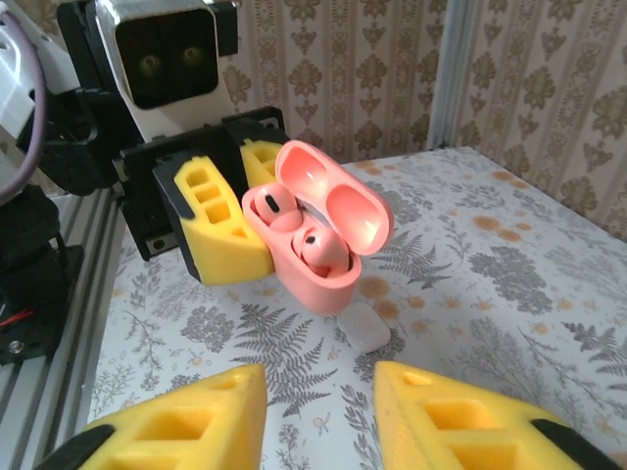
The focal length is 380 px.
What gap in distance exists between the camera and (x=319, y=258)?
5.21 inches

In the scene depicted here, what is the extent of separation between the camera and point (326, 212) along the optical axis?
146mm

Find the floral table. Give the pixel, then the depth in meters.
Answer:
(508, 322), 0.431 meters

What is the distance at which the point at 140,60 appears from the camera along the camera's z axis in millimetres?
154

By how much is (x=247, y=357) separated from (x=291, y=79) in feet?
1.82

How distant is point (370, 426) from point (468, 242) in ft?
1.06

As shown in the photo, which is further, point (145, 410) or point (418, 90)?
point (418, 90)

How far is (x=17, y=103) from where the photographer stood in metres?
0.27

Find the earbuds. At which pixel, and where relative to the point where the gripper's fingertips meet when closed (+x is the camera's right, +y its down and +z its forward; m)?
(318, 249), offset (0.000, -0.031, 0.038)

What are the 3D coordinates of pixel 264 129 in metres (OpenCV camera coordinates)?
(-0.027, -0.054, 0.198)

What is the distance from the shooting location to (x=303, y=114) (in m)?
0.79

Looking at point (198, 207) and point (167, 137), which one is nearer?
point (198, 207)

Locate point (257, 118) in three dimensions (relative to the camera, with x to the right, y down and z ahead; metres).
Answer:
(-0.034, -0.067, 0.221)

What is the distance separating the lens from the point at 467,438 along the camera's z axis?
2.32 inches

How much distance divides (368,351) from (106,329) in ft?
0.98

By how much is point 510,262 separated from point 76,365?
0.54m

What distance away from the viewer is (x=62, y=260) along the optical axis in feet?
1.61

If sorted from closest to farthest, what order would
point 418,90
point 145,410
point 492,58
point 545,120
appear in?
point 145,410 < point 545,120 < point 492,58 < point 418,90

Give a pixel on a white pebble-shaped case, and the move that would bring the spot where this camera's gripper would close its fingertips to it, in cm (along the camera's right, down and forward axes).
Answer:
[362,328], offset (4.8, 6.4, 31.4)

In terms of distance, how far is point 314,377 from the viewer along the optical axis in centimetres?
38.0
